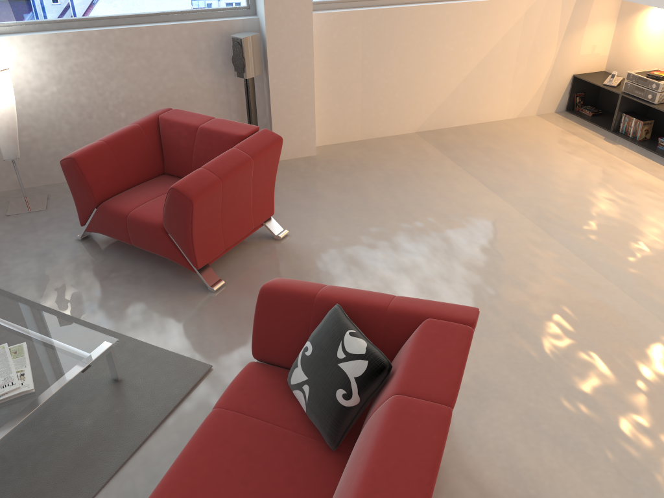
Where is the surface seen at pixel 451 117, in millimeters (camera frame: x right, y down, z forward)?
(1220, -1339, 5864)

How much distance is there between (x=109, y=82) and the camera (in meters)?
4.61

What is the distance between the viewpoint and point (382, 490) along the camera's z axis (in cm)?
156

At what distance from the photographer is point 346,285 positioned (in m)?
3.60

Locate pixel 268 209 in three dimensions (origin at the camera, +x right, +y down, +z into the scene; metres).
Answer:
(-0.45, -0.27, 4.01)

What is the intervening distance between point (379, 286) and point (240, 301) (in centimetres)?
87

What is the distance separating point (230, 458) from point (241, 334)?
1205mm

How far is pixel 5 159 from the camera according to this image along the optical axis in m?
4.27

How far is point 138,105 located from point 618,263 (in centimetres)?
385

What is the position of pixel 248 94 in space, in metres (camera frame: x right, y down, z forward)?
(-0.70, -1.30, 4.84)

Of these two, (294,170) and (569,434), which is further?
(294,170)

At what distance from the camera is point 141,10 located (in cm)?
454

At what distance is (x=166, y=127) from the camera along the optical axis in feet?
13.4

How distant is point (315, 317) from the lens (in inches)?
93.0

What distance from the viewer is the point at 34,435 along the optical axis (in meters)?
2.63

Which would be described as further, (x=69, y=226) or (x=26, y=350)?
(x=69, y=226)

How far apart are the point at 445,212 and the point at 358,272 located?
1.05 meters

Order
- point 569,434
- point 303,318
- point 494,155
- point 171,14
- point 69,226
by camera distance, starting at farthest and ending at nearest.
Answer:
point 494,155 → point 171,14 → point 69,226 → point 569,434 → point 303,318

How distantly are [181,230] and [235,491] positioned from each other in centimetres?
180

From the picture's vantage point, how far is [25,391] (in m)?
2.45

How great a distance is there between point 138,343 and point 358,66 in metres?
3.30

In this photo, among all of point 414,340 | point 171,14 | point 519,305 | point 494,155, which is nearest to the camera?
point 414,340

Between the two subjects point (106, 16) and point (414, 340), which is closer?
point (414, 340)
